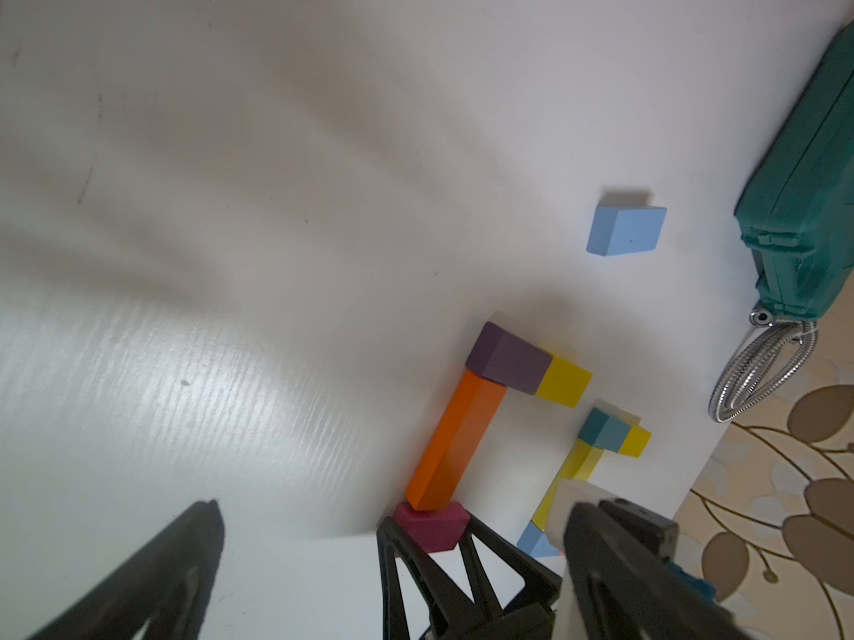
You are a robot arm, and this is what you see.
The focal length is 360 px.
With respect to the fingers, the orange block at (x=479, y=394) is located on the right.
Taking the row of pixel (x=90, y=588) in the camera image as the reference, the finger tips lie above it.
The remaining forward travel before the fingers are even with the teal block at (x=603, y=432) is 182 mm.
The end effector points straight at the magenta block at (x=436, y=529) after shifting 27 mm to the right and 134 mm down.
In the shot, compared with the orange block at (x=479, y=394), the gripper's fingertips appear lower.
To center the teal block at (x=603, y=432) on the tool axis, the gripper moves 188 mm to the right and 142 mm down.
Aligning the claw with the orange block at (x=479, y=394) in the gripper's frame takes 51 mm to the right and 48 mm down.
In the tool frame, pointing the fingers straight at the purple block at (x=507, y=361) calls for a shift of 69 mm to the right and 32 mm down.
